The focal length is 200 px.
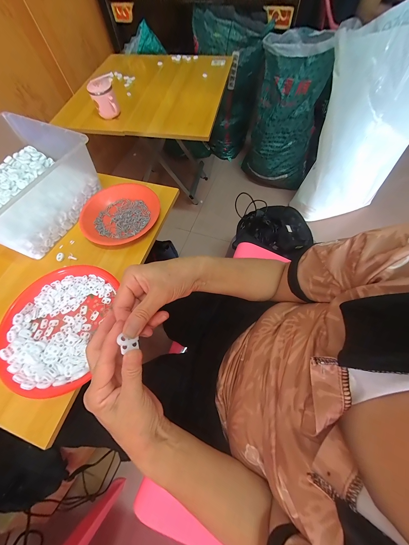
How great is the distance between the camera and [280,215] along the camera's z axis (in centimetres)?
68.9

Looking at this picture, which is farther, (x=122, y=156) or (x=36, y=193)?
(x=122, y=156)

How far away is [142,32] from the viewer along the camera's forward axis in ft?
2.970

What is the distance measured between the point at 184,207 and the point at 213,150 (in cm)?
43.4

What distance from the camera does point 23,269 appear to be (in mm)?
478

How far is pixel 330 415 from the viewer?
7.49 inches

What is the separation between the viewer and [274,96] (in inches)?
31.55

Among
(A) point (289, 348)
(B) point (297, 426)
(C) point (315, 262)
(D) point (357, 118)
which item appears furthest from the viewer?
(D) point (357, 118)

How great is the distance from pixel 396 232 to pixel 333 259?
64 millimetres

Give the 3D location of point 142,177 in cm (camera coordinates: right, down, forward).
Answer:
(-38.5, -58.8, 124.6)

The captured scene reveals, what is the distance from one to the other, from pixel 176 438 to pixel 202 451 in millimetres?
41

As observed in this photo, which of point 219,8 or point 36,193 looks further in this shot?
point 219,8

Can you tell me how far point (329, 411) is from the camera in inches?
7.54

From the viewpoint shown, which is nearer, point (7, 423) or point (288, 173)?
point (7, 423)

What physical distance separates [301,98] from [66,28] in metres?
0.958

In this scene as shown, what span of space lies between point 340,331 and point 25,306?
0.553m

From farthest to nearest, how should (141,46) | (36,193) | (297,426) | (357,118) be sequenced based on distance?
1. (141,46)
2. (357,118)
3. (36,193)
4. (297,426)

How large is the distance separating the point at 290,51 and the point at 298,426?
1.019 m

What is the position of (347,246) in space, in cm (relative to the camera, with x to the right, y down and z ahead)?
(17.0, -3.1, 23.8)

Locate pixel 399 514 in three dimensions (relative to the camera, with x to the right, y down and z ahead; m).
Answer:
(0.137, 0.171, 0.142)

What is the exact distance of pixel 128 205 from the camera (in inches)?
20.91

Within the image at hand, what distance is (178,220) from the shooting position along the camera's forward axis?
1.087m

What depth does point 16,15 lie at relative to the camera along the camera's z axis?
65.6 centimetres
